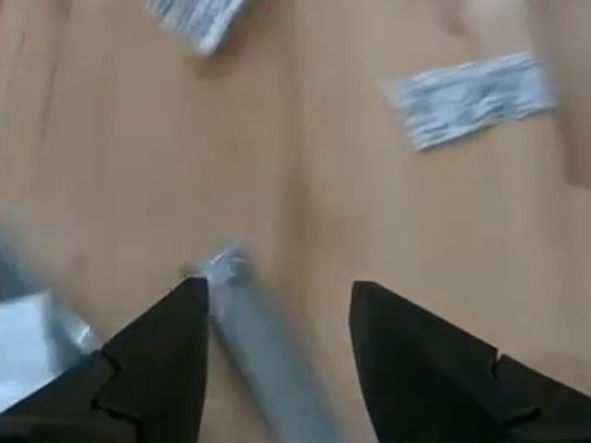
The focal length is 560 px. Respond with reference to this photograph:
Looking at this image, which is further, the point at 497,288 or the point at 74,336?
the point at 497,288

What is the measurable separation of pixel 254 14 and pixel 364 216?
7.9cm

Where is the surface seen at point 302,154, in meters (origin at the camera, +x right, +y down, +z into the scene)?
(0.002, -0.022, 0.183)

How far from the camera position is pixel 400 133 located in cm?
20.8

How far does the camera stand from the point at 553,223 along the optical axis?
0.233 meters

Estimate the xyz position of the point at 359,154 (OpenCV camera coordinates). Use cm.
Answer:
(2.1, -2.3, 19.5)

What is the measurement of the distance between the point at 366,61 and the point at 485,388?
16.5 cm

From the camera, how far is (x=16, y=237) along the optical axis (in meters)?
0.130

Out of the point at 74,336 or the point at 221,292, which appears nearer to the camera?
the point at 74,336

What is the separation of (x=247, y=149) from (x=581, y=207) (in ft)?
0.500

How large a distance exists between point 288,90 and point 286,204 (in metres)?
0.042

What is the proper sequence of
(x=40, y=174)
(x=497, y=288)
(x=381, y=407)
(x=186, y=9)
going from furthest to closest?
1. (x=497, y=288)
2. (x=186, y=9)
3. (x=40, y=174)
4. (x=381, y=407)

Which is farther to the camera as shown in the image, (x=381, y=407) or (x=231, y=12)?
(x=231, y=12)

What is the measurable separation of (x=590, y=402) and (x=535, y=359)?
0.484 feet

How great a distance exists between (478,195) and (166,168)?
4.75 inches

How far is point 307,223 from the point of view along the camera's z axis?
175 mm

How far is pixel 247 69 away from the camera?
183 mm

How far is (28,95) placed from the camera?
5.65 inches

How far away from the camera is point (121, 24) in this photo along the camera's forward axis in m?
0.165

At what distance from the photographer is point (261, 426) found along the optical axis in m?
0.147

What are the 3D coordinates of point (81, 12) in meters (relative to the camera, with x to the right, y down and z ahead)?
(-0.064, -0.062, 0.160)

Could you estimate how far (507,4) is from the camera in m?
0.271

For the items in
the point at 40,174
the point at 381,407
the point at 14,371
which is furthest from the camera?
the point at 40,174
